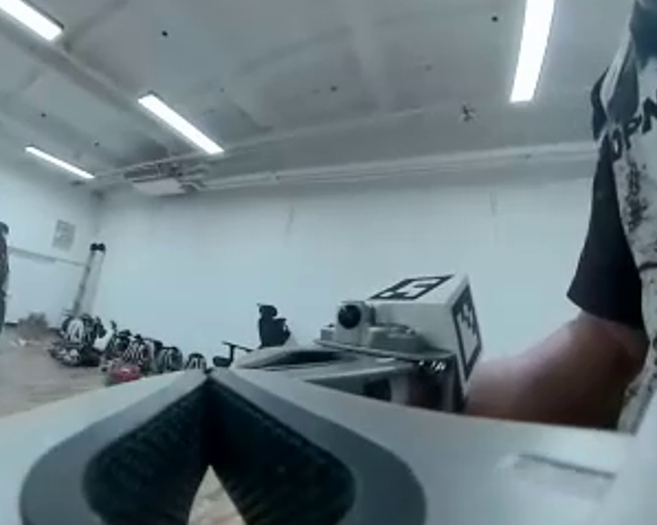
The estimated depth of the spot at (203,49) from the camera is 2.8 m.
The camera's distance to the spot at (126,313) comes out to 4.8 m.
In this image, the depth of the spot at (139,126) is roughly 3.6 m.
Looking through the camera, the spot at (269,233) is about 4.4 m away.
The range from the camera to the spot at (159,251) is 4.9 m.
